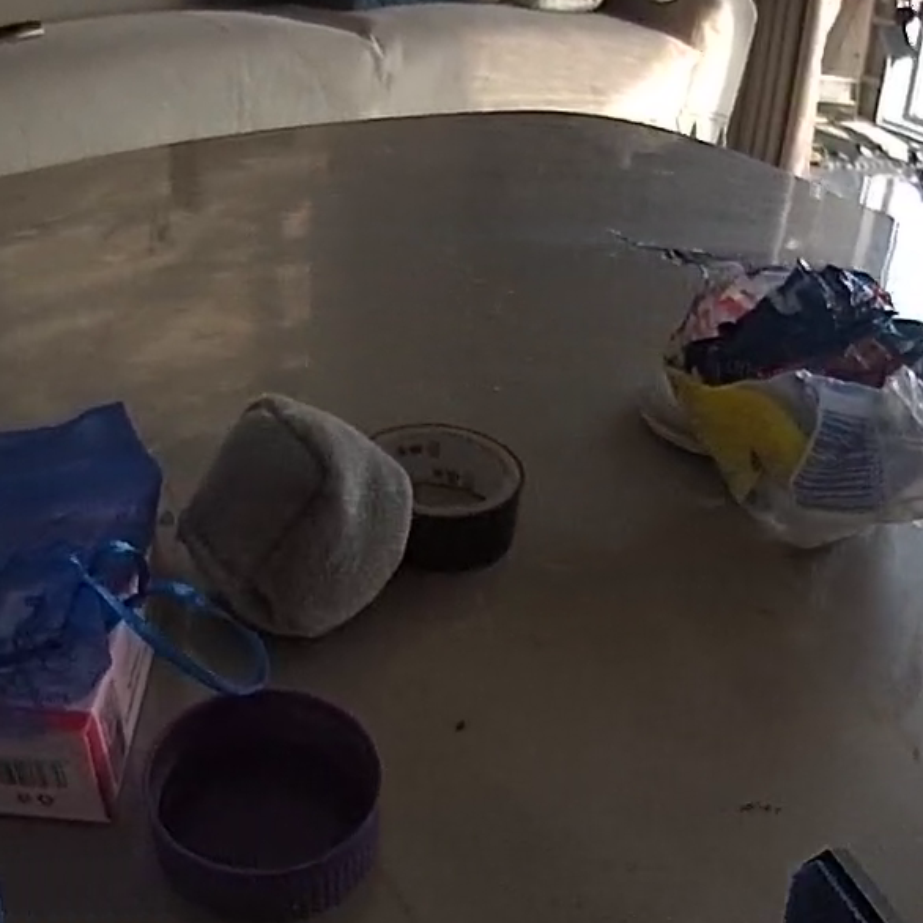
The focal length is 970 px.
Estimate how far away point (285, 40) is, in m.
1.228
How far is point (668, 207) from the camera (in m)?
0.557
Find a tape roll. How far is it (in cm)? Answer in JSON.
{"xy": [462, 493], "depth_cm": 27.4}
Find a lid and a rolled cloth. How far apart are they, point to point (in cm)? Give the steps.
Lid: pixel (268, 800), depth ≈ 19.3 cm
Rolled cloth: pixel (296, 517), depth ≈ 22.0 cm
Offset across the image ≈ 6.0 cm
Depth offset = 22.0 − 19.3 = 2.7 cm
Total distance = √(offset across the image² + depth offset²) = √(6.0² + 2.7²) = 6.6 cm
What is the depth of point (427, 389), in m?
0.341
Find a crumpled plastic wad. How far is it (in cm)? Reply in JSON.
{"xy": [848, 422], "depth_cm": 23.1}
